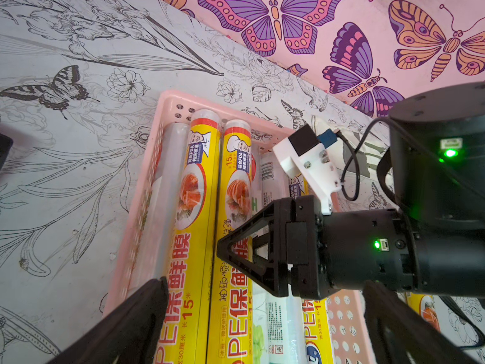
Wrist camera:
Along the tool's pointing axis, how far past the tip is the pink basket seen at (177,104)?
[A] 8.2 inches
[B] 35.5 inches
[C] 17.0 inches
A

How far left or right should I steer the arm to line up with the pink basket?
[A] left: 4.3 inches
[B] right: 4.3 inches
A

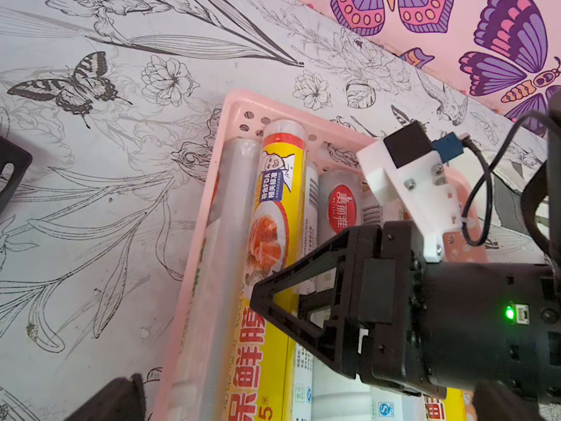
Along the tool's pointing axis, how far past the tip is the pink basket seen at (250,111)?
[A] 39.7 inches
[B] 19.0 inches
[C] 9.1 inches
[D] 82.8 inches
C

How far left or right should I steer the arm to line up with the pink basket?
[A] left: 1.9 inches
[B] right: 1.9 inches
A

